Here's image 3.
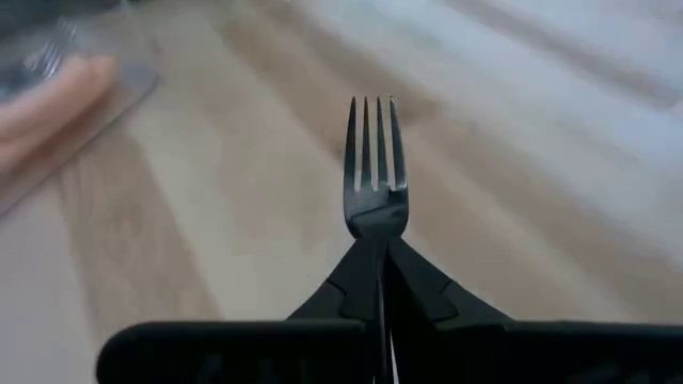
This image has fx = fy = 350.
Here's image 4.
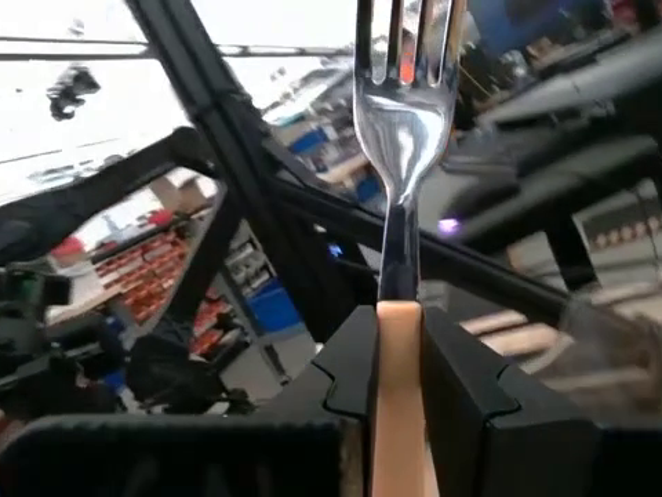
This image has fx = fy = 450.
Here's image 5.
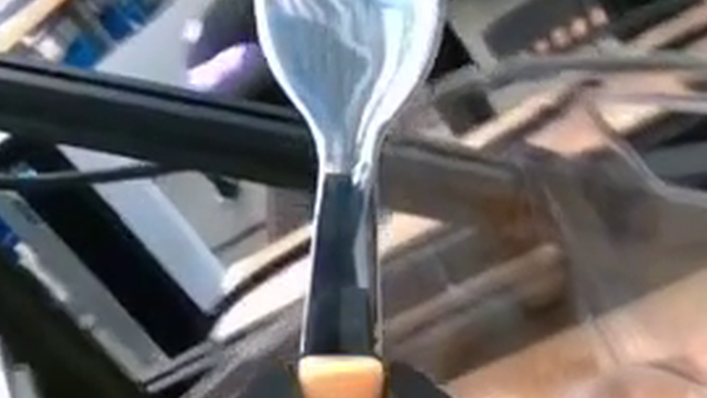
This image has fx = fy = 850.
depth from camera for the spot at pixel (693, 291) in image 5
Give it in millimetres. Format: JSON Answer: {"answer_mm": 287}
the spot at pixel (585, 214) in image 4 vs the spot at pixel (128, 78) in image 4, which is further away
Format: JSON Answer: {"answer": "spot at pixel (128, 78) in image 4"}
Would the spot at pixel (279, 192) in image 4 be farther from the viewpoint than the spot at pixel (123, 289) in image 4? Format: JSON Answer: {"answer": false}
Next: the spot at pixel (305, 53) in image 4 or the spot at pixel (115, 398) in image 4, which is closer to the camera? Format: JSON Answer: {"answer": "spot at pixel (115, 398) in image 4"}
